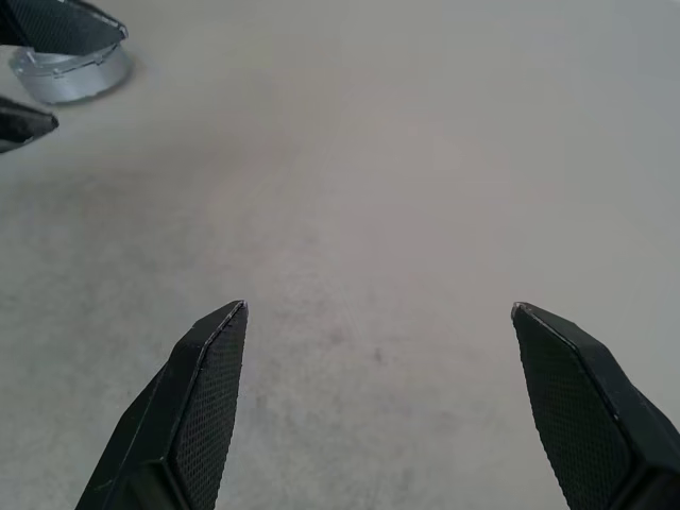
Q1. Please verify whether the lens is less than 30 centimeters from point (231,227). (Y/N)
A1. Y

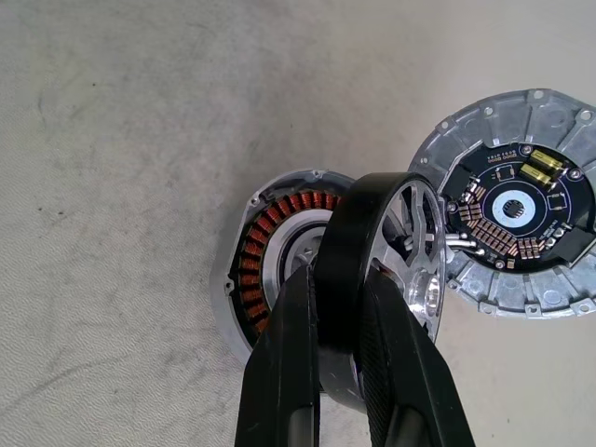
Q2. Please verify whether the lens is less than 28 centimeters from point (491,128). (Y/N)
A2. Y

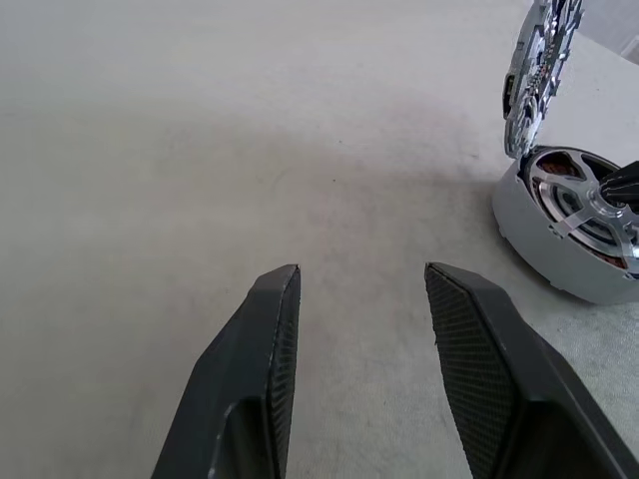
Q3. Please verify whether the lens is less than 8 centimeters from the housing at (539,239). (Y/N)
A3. N

